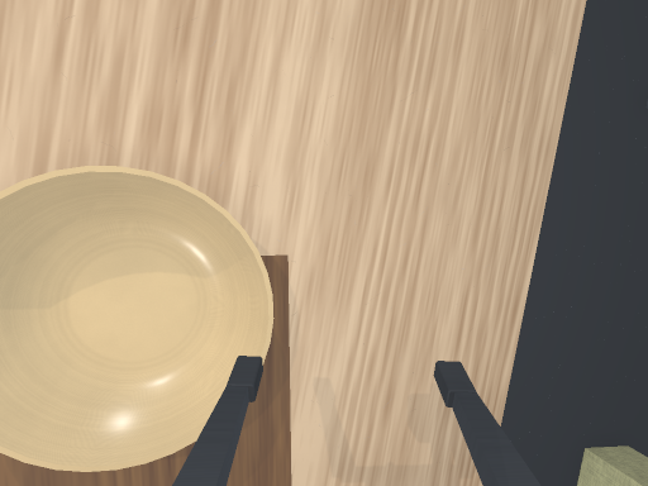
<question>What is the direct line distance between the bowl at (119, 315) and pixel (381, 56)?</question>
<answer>25.9 cm.</answer>
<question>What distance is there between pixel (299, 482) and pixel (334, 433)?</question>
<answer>4.6 cm.</answer>
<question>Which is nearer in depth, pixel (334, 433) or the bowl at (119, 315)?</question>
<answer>The bowl at (119, 315).</answer>
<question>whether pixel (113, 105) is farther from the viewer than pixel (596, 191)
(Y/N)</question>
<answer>N.</answer>
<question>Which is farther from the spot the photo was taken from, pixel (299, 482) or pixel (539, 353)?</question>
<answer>Pixel (539, 353).</answer>
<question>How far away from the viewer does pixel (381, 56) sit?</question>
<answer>24.8 cm.</answer>
